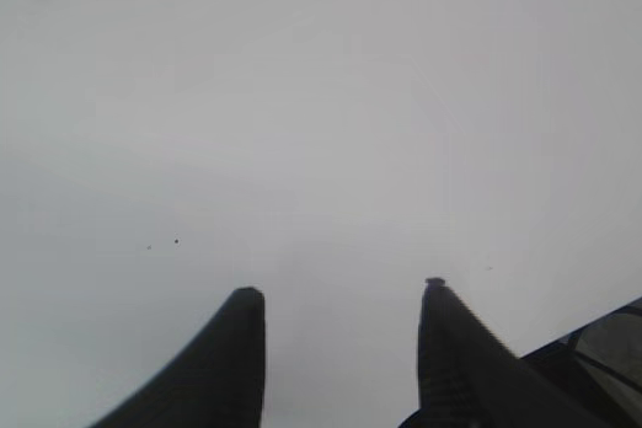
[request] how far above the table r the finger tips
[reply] 187 mm
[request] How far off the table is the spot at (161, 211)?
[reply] 0 mm
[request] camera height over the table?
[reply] 304 mm
